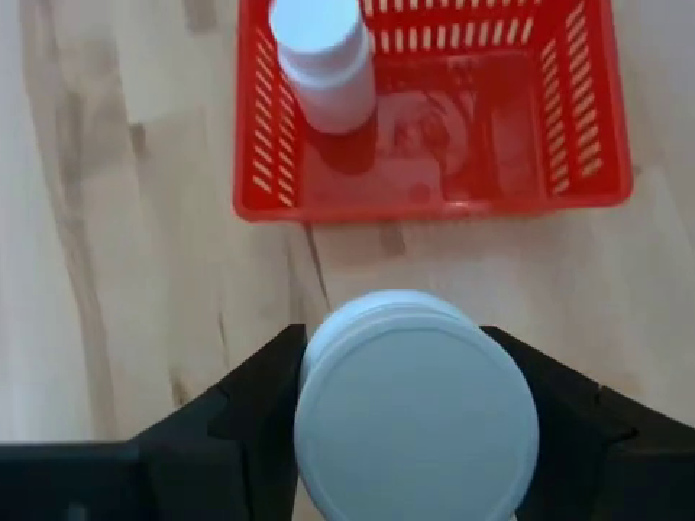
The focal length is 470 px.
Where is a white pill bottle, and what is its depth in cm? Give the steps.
Location: (419, 421)
Endpoints: (297, 405), (535, 405)
Apparent span = 535 − 297 = 238 px
Actual span ≈ 3.6 cm
Distance from the camera = focal length × actual span / apparent span = 470 × 3.6 / 238 = 7.1 cm
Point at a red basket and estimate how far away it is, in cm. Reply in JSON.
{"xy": [493, 138], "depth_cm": 26.4}
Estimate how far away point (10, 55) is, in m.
0.312
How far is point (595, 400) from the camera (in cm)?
6.9
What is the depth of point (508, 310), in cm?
25.0
